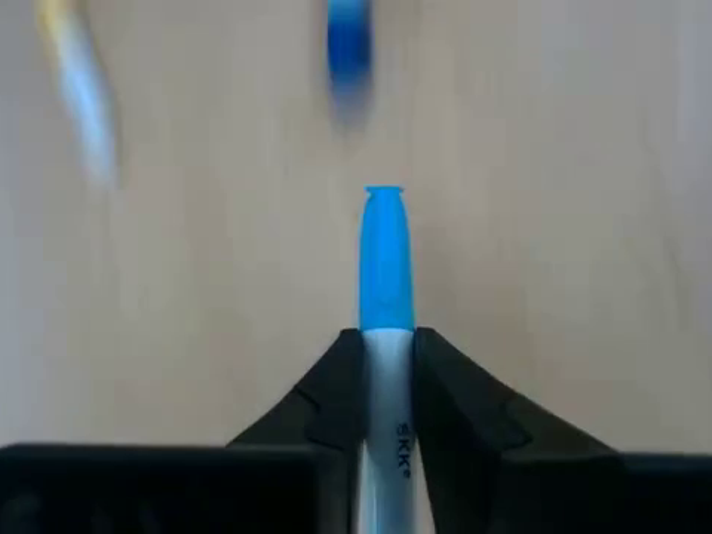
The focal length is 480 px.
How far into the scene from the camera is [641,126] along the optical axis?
0.15m

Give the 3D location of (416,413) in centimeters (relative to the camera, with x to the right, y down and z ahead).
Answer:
(1.0, 2.4, 7.9)

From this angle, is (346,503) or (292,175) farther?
(292,175)

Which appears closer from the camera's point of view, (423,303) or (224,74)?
(423,303)

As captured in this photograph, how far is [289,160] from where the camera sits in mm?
171

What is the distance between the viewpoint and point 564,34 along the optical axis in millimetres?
159

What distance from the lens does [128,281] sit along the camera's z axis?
6.97 inches

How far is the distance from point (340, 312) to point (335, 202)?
3.8 cm

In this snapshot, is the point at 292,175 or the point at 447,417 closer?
the point at 447,417

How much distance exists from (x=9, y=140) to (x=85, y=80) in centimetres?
4.3

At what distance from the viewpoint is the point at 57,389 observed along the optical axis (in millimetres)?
177

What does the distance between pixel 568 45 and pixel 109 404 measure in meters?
0.20

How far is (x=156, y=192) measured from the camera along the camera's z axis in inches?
7.08

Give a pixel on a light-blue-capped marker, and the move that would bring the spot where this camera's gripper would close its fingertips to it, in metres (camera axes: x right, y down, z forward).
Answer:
[386, 282], offset (0.002, -0.017, -0.007)

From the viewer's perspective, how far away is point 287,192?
0.557ft

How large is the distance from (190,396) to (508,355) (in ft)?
0.35

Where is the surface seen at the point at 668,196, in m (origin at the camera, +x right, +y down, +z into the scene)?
(0.093, -0.021, 0.147)

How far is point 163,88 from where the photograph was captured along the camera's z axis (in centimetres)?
18.5
